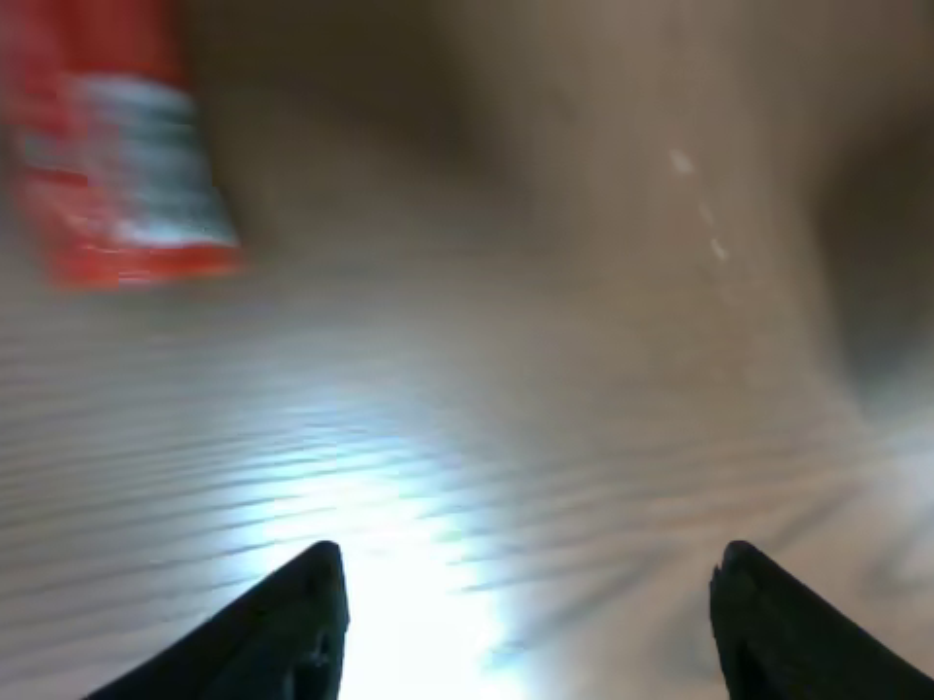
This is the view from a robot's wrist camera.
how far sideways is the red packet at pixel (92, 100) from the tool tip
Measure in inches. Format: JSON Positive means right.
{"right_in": -3.4}
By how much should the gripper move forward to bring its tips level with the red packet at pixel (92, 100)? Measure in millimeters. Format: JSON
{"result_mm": 61}
